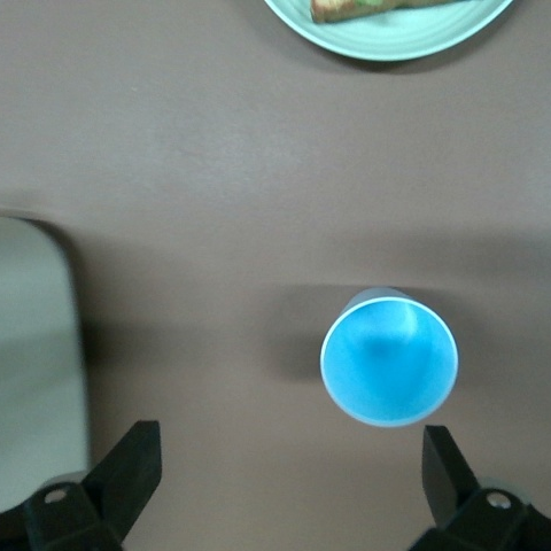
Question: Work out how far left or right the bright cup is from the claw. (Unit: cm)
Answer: right: 6.2

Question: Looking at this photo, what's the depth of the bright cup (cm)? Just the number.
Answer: 33.3

